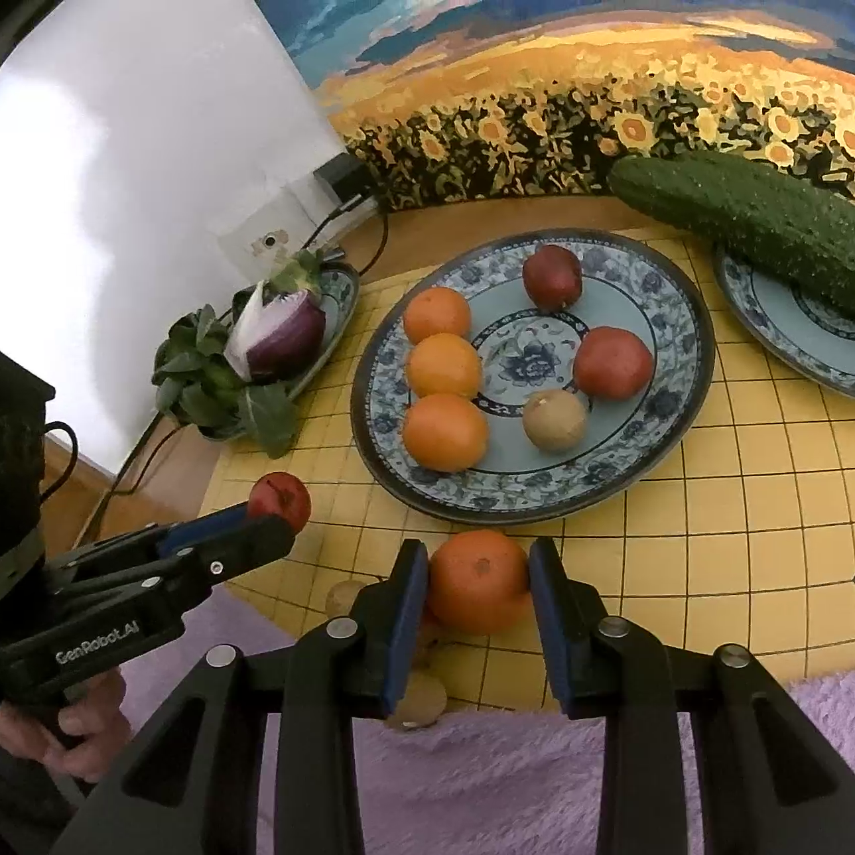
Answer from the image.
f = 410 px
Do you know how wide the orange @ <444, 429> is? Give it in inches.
About 1.4 in
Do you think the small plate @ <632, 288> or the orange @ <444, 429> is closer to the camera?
The orange
